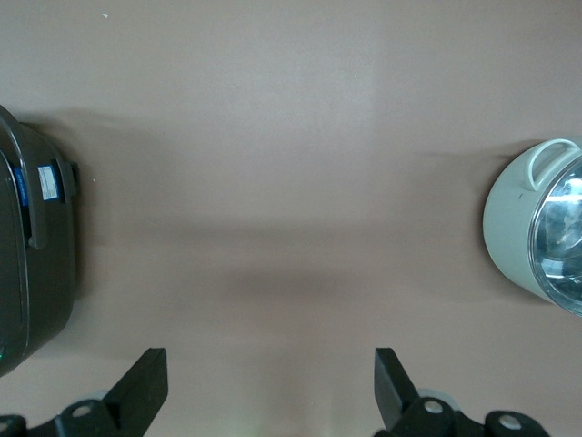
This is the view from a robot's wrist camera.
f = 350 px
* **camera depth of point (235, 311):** 60 centimeters.
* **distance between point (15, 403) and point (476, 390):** 84 centimeters.
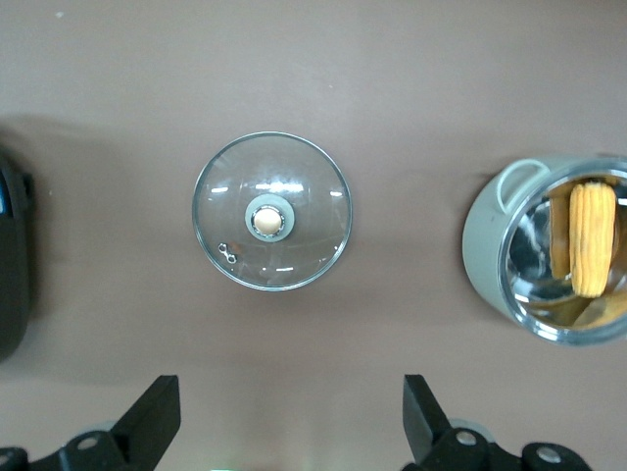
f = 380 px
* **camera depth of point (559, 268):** 56 centimeters.
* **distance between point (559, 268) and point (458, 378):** 24 centimeters.
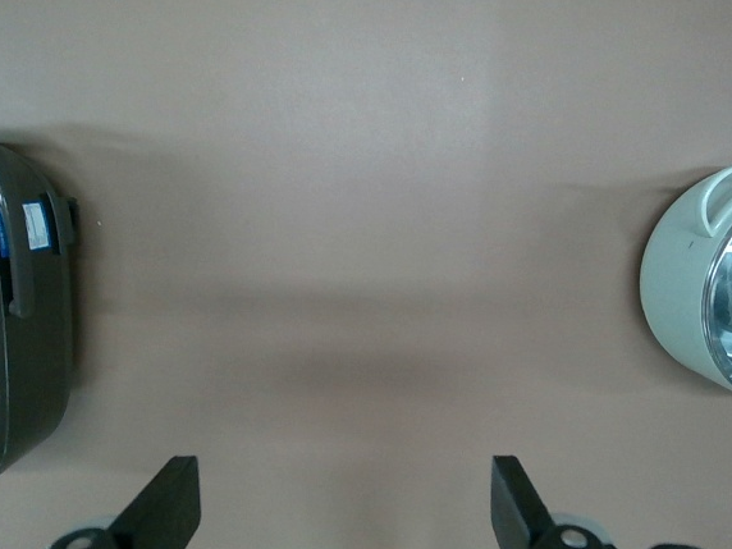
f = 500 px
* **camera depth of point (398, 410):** 61 centimeters.
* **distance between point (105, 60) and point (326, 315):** 37 centimeters.
